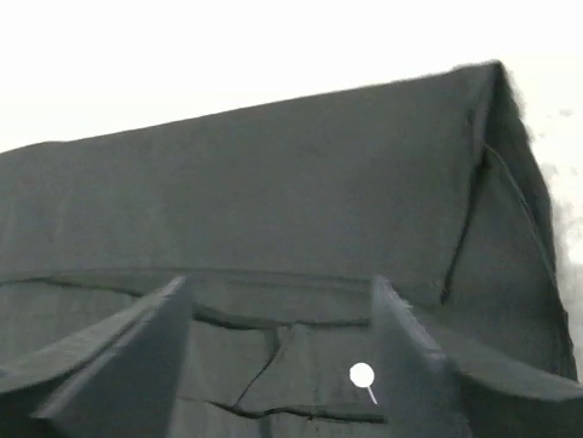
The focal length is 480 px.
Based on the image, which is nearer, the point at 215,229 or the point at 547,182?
the point at 547,182

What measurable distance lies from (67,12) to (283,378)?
268mm

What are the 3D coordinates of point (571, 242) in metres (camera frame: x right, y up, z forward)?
(0.131, -0.011, 0.219)

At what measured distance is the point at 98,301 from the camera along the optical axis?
0.292 meters

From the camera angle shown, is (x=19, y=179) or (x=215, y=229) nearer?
(x=215, y=229)

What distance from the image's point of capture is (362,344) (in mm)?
237

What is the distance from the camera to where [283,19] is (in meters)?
0.266

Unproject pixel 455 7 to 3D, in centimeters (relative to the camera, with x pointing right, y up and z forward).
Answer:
(8.2, 10.5, 23.7)

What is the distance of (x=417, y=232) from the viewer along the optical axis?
23.2 cm

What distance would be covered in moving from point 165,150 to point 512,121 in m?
0.188

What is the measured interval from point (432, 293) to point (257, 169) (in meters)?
0.113

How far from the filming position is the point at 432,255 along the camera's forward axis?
0.229m

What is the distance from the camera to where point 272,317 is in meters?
0.254

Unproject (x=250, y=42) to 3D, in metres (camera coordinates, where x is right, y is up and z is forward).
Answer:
(-0.023, 0.099, 0.271)

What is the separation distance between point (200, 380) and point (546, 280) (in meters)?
0.187

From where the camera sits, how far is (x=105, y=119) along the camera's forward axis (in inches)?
11.84

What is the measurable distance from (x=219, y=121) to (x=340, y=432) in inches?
7.11

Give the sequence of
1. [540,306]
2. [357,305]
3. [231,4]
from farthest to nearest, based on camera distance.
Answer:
1. [231,4]
2. [357,305]
3. [540,306]

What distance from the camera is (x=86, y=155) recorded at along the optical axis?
30.0 cm

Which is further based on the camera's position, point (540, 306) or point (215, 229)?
point (215, 229)

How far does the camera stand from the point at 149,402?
11.0cm

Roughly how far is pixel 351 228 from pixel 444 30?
10.9 cm

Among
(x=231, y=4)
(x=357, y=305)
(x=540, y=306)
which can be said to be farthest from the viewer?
(x=231, y=4)
